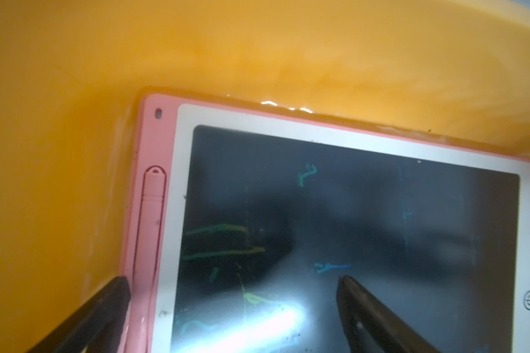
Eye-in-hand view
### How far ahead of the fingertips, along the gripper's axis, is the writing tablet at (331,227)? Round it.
About 0.04m along the axis.

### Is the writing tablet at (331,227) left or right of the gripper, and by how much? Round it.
From here, 0.06m right.

